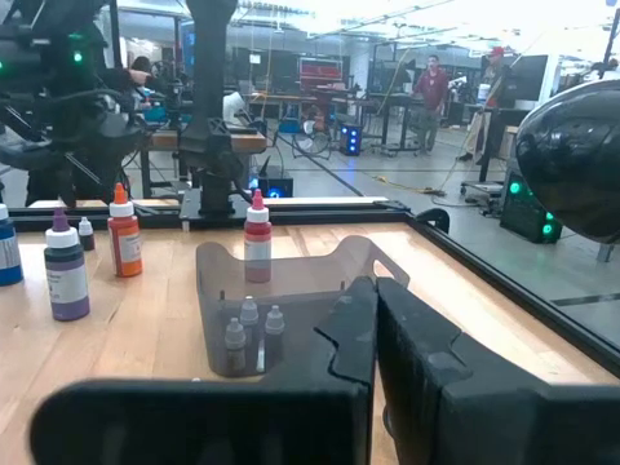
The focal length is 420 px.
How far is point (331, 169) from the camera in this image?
4.200 metres

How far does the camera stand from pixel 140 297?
20.39 inches

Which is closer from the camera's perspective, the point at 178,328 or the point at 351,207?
the point at 178,328

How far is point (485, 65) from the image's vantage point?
419.2cm

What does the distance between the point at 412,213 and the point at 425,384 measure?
80.0 cm

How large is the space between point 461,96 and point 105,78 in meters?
4.557

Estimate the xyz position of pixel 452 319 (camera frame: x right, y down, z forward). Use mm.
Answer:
(172, 105, 494)

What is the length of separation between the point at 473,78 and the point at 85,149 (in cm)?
464.1

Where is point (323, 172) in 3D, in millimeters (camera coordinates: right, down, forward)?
(139, -589, 4095)

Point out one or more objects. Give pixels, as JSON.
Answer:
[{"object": "tray", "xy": [266, 297]}]

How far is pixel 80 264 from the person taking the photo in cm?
46.3

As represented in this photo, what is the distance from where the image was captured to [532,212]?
3.057m

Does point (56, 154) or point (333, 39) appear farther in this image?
point (333, 39)

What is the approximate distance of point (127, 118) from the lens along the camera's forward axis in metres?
0.546

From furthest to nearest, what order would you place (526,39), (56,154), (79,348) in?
(526,39) → (56,154) → (79,348)

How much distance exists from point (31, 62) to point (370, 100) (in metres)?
4.428

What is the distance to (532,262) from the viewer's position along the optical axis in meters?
2.696

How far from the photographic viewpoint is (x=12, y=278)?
1.761 ft
